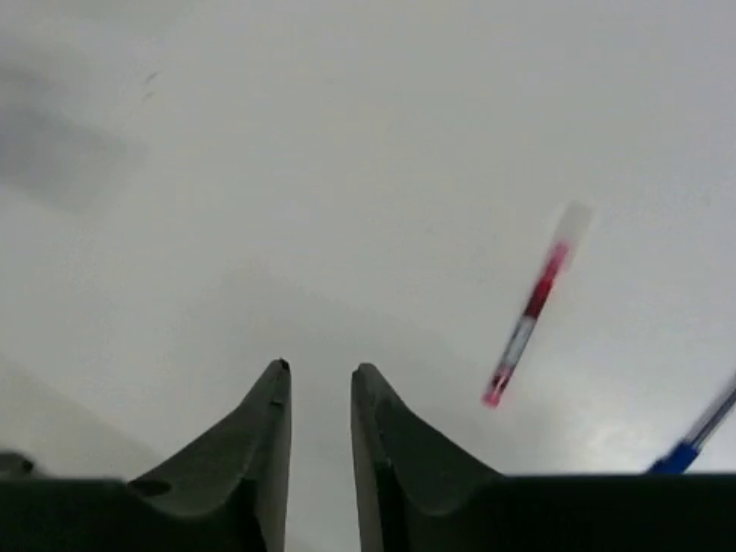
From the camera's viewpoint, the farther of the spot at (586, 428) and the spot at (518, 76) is the spot at (518, 76).
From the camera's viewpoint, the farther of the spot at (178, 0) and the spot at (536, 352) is the spot at (178, 0).
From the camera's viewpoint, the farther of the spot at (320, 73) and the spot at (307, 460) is the spot at (320, 73).
